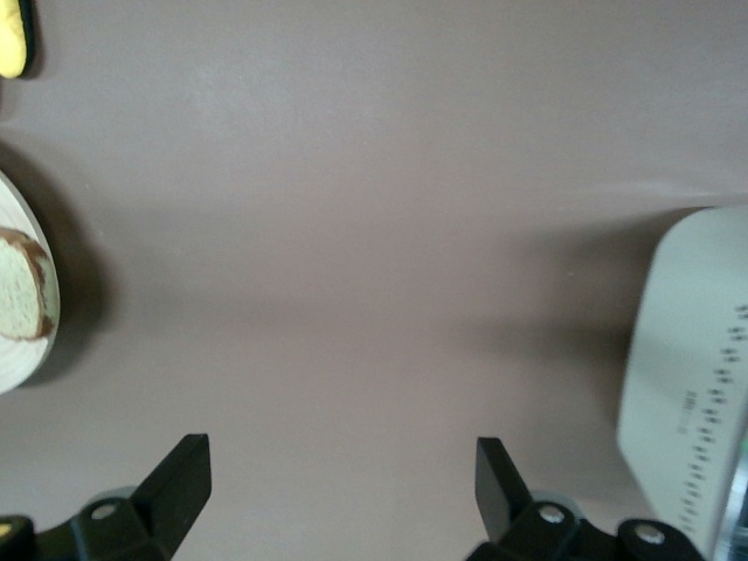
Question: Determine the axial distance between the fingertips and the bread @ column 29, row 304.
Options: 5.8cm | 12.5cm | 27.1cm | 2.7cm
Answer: 27.1cm

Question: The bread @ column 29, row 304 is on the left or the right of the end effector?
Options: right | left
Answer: left

